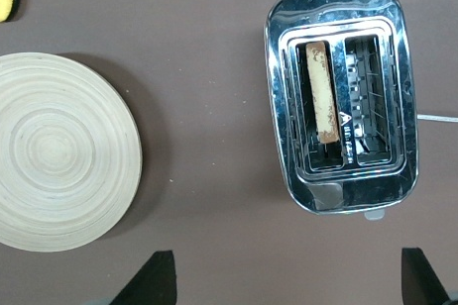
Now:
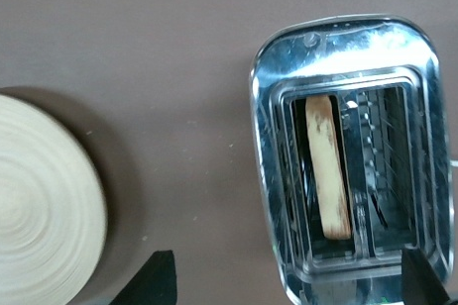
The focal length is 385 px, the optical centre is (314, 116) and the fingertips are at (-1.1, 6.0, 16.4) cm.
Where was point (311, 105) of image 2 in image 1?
[310, 45]
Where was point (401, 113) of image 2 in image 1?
[378, 57]
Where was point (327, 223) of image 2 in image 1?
[321, 128]
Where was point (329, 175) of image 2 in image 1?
[322, 91]
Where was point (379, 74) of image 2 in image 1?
[360, 26]
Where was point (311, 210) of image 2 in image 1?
[310, 130]
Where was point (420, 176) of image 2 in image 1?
[392, 104]
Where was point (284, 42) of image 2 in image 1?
[290, 0]
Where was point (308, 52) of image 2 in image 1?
[308, 9]
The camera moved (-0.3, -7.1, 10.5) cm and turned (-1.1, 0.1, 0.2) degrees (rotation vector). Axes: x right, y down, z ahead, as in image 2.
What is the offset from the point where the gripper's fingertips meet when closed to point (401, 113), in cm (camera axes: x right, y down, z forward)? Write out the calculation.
Match in image 1: (378, 57)
Lens distortion: small
Without the rotation = (378, 57) rotated by (1.1, -0.1, -0.2) degrees = (377, 49)
Disparity in y = 49 - 113 = -64 px
Pixels from centre = 49 - 116 = -67 px
Depth = (focal length · move down - pixels from centre · move ahead) / disparity = (385 · (-7.1) - (-67) · 10.5) / (-64) = (-2733.5 - (-703.5)) / (-64) = -2030 / (-64) = 31.7 cm
Right of the camera = (x - centre x) · depth / focal length = (401 - 314) · 31.7 / 385 = 7.2 cm
Down from the camera = (y - centre y) · depth / focal length = (113 - 116) · 31.7 / 385 = -0.2 cm
Offset = (right, down, depth) - fingertips = (7.2, -0.2, 31.7) - (-1.1, 6.0, 16.4) = (8.3, -6.2, 15.3) cm
Is that point where the fingertips would close? no
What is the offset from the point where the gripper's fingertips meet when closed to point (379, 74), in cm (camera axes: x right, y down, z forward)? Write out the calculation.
Match in image 1: (360, 26)
Lens distortion: small
Without the rotation = (360, 26) rotated by (1.1, -0.1, -0.2) degrees = (359, 18)
Disparity in y = 18 - 74 = -56 px
Pixels from centre = 18 - 116 = -98 px
Depth = (focal length · move down - pixels from centre · move ahead) / disparity = (385 · (-7.1) - (-98) · 10.5) / (-56) = (-2733.5 - (-1029)) / (-56) = -1704.5 / (-56) = 30.4 cm
Right of the camera = (x - centre x) · depth / focal length = (379 - 314) · 30.4 / 385 = 5.1 cm
Down from the camera = (y - centre y) · depth / focal length = (74 - 116) · 30.4 / 385 = -3.3 cm
Offset = (right, down, depth) - fingertips = (5.1, -3.3, 30.4) - (-1.1, 6.0, 16.4) = (6.2, -9.3, 14.0) cm
Is that point where the fingertips would close? no
